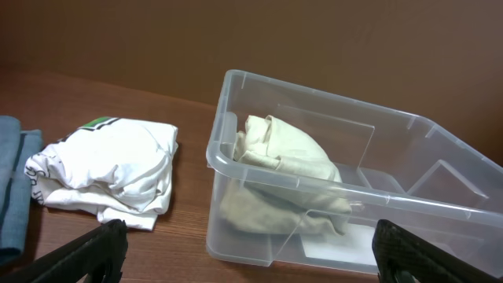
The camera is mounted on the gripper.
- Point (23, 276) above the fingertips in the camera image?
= no
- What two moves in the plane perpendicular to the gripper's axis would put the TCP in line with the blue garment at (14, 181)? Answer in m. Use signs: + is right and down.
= -0.241, 0.076
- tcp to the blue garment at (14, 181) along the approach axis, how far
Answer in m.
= 0.142
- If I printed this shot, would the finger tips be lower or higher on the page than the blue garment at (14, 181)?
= lower
